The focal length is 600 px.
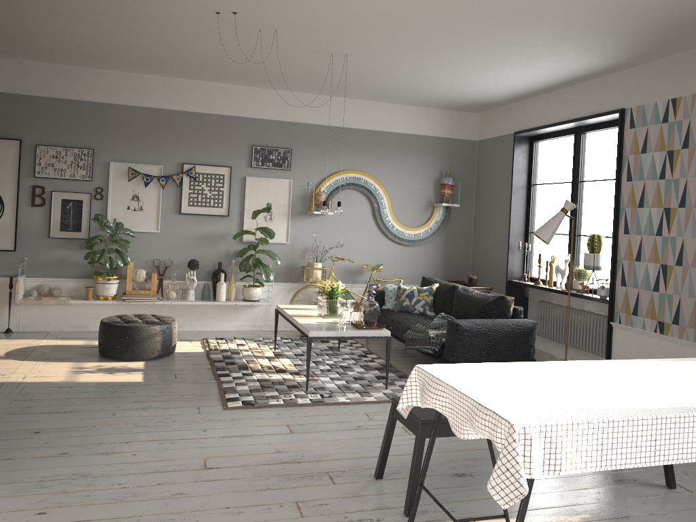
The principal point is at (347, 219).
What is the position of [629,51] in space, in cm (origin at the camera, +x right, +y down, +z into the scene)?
(241, -144, 516)

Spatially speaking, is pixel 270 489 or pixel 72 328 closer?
pixel 270 489

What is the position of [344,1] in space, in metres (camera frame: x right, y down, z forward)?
(-0.02, -1.57, 4.32)

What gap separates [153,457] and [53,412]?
1120 mm

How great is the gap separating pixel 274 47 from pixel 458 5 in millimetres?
1997

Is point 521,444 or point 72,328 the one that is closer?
point 521,444

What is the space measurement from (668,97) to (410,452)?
12.3 ft

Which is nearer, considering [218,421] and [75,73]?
[218,421]

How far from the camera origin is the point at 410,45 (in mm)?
5324

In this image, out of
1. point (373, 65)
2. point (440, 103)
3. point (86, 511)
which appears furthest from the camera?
point (440, 103)

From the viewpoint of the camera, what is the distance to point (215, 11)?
4699 millimetres

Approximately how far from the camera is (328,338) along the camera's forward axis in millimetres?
4923

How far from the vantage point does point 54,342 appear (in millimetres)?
6199

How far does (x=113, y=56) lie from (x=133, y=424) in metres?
3.95

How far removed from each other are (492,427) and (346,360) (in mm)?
4030

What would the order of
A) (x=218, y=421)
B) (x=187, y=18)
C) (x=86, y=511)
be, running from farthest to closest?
(x=187, y=18), (x=218, y=421), (x=86, y=511)

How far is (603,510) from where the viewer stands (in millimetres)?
3117

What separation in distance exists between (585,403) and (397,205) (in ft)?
19.0

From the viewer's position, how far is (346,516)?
9.54 ft

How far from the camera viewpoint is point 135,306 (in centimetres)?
704

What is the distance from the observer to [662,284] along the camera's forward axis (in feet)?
17.0

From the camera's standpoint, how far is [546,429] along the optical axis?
2.03m

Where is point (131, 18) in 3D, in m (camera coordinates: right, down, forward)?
(-1.79, -1.67, 4.96)
